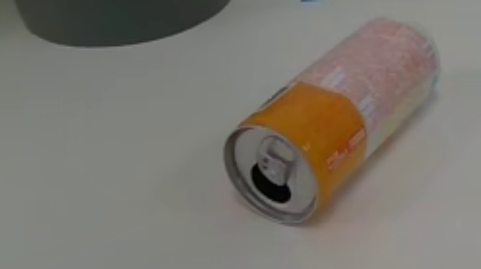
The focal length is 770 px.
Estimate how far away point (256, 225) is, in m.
0.36
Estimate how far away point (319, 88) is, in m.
0.36
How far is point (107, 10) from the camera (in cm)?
50.1
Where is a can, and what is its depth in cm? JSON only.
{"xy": [301, 148], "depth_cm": 33.2}
